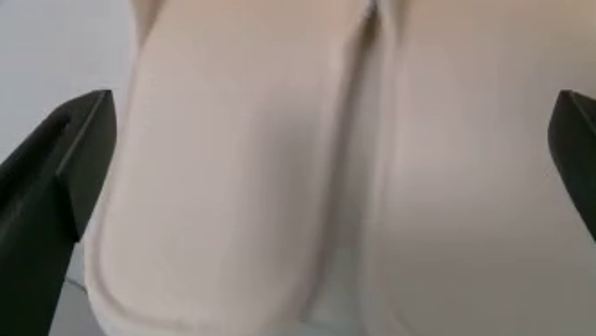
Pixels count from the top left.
A string stretched from point <338, 272> to point <341, 326> would measure 1.7 cm.
The distance between the lens and point <359, 103> is 21.3 cm.
Seen from the camera, point <354, 261> lies at a depth of 18.8 cm.
Measured point to point, point <359, 103> and point <350, 265> are 6.0 cm apart.
In camera coordinates, point <338, 272> has a depth of 18.7 cm.
